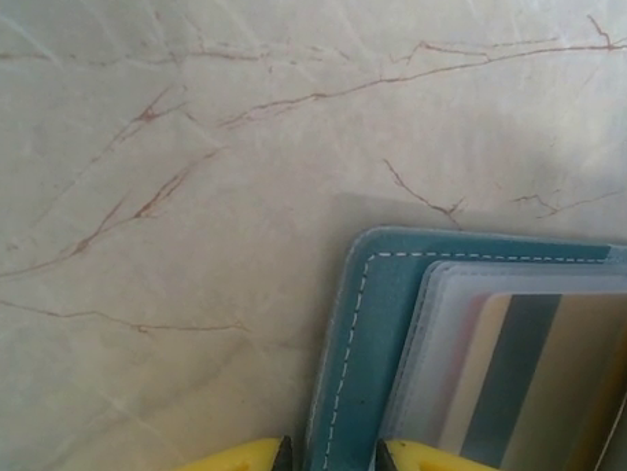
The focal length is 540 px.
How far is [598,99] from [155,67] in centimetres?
7.5

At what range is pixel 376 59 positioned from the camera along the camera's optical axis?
7.6cm

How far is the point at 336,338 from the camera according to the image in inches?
3.25

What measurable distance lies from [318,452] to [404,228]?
0.131 ft

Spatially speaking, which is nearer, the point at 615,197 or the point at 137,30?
the point at 137,30

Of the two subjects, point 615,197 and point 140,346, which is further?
point 615,197

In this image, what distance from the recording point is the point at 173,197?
71mm

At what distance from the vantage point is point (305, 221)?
0.080 m

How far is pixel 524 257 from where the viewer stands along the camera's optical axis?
0.311 feet

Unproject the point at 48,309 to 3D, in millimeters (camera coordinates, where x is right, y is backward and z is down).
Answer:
(-34, -70, 10)

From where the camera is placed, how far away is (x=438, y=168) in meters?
0.086

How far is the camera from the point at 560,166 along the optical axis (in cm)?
9.6

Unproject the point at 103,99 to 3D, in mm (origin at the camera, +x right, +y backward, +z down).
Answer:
(-24, -64, -16)

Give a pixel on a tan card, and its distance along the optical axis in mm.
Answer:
(559,372), 105 mm

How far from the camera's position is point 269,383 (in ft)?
0.286

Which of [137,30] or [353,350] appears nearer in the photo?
[137,30]

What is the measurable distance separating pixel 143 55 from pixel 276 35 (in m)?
0.017
